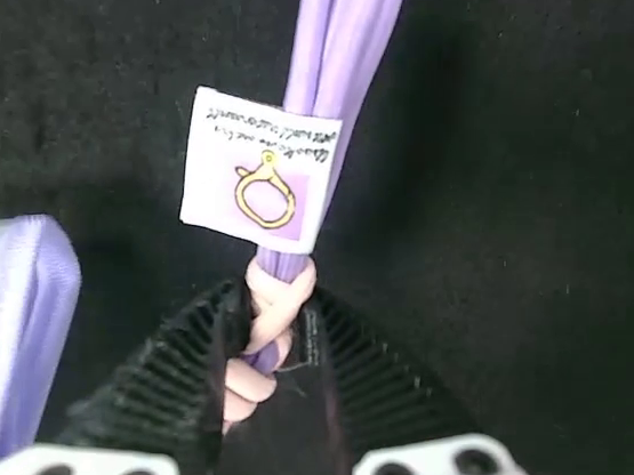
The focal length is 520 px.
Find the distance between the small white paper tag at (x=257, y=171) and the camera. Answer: about 10.5cm
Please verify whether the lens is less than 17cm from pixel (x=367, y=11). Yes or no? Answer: yes
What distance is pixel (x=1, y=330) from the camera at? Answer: about 13.3cm
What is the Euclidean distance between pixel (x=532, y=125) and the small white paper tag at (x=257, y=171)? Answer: about 10.0cm
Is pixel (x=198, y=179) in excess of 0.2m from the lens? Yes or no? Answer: no
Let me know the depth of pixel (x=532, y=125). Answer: about 16.2cm
